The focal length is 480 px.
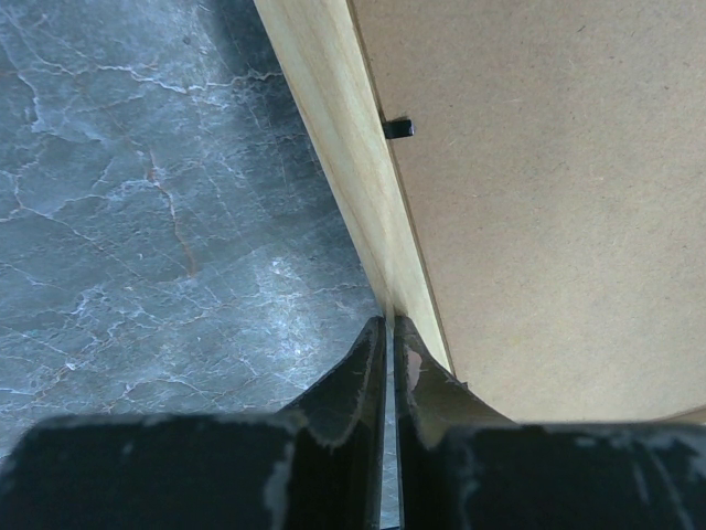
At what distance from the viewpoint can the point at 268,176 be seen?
12.3 cm

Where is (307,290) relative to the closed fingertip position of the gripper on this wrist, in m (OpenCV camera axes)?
(-0.026, -0.011, 0.005)

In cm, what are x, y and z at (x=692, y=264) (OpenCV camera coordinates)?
(12.4, 0.0, 16.2)

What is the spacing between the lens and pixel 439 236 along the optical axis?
0.141m

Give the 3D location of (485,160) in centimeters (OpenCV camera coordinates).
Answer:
(3.5, -2.8, 12.4)

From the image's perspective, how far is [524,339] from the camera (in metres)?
0.181

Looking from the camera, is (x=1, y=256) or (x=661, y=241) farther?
(x=661, y=241)

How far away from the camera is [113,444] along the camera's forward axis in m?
0.034

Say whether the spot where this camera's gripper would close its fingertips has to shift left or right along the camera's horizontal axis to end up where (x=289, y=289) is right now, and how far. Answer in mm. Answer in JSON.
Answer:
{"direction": "left", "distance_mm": 31}

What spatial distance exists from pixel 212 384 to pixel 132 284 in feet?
0.186

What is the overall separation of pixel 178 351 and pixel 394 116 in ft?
0.357

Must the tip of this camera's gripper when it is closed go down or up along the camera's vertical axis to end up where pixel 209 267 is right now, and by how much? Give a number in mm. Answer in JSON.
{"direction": "up", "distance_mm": 18}

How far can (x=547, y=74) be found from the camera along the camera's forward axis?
10.9cm

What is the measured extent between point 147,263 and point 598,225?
5.34 inches

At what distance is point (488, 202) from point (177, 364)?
119mm

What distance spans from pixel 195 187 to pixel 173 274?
1.26 inches

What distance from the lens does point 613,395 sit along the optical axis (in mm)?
220

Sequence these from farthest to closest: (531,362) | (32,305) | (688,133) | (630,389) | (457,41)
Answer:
1. (630,389)
2. (531,362)
3. (32,305)
4. (688,133)
5. (457,41)

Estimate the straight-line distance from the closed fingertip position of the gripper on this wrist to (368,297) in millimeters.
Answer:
15

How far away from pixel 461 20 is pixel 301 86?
0.037 meters

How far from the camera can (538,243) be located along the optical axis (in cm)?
14.7

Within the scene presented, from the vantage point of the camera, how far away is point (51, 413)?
182 millimetres

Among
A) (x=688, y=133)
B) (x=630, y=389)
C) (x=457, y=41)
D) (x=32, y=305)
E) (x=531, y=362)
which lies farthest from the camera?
(x=630, y=389)

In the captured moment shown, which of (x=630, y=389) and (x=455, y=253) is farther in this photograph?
(x=630, y=389)

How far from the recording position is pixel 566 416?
0.228m

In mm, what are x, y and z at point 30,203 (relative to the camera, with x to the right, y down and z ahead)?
(-78, -15, 122)

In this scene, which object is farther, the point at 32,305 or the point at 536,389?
the point at 536,389
